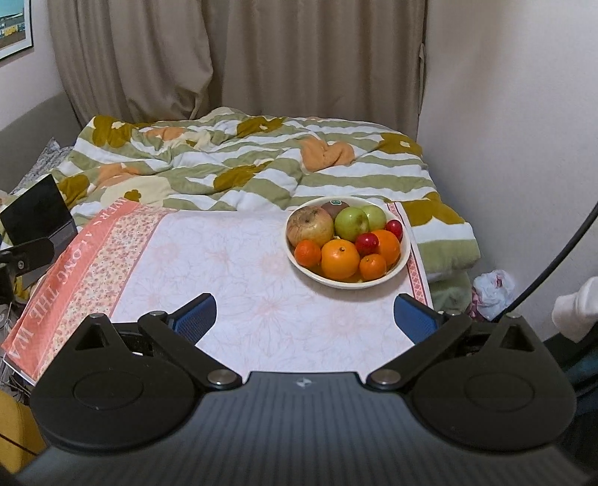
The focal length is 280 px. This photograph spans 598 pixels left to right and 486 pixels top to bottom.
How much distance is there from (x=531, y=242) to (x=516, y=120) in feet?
1.177

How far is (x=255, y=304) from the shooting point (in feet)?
1.218

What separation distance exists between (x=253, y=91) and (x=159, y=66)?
56.2 cm

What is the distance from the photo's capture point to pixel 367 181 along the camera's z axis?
3.032 ft

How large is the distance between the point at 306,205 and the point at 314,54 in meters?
1.139

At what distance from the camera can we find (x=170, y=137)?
1114 millimetres

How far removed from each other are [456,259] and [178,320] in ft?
2.105

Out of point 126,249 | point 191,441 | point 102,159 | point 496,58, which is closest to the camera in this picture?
point 191,441

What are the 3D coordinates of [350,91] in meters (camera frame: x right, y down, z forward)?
(0.257, -0.763, 1.388)

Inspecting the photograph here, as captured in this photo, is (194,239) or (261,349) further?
(194,239)

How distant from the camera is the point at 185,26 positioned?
1.008 metres

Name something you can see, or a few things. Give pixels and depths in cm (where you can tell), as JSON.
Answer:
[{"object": "kiwi", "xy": [335, 206]}, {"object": "white bowl", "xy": [406, 258], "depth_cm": 38.8}, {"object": "pink floral cloth", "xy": [239, 269], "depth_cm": 41.7}, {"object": "plastic bag", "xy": [492, 288], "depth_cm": 68.2}, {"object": "brownish apple", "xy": [310, 226], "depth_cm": 39.6}]

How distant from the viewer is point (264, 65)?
4.261 ft

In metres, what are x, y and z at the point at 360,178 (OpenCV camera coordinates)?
(0.196, -0.179, 0.940)

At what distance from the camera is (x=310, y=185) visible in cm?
93.3

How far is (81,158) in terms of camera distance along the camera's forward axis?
3.127ft

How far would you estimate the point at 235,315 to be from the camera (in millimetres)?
357

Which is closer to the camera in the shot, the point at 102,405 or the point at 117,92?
the point at 102,405
